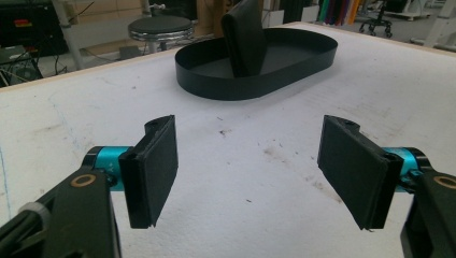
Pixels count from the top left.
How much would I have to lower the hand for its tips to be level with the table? 7.0 cm.
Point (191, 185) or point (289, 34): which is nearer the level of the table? Point (191, 185).
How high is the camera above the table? 14.3 cm.
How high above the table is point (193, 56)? 1.7 cm.
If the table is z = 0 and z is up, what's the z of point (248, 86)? 1.9 cm.
